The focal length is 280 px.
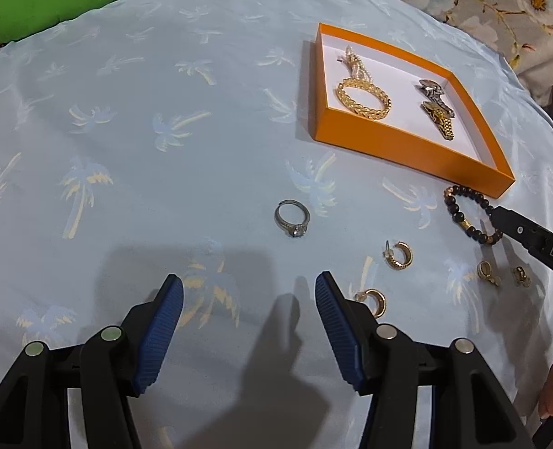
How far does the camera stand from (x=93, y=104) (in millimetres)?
186

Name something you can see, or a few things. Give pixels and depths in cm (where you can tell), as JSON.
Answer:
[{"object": "silver ring", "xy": [292, 218]}, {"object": "orange box", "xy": [407, 145], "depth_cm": 19.3}, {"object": "dark bead bracelet", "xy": [463, 218]}]

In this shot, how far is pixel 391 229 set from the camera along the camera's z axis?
177 millimetres

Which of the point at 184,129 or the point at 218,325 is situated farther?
the point at 184,129

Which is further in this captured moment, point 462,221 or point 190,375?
point 462,221

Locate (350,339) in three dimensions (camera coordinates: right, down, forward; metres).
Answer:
(0.023, 0.036, 0.080)

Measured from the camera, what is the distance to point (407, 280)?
15.9 centimetres

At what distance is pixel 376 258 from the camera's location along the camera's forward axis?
0.163 m

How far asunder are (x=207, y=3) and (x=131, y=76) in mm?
223

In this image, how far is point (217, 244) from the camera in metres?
0.149

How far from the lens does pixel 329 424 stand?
11.1 centimetres

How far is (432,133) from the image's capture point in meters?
0.250

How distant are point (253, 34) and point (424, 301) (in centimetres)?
33.9

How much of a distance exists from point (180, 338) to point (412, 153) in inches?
7.97

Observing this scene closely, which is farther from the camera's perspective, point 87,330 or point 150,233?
point 150,233

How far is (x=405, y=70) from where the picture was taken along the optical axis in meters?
0.316

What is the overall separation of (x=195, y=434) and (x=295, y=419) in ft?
0.152

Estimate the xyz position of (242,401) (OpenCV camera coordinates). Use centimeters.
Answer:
(-1.3, 8.2, 11.1)
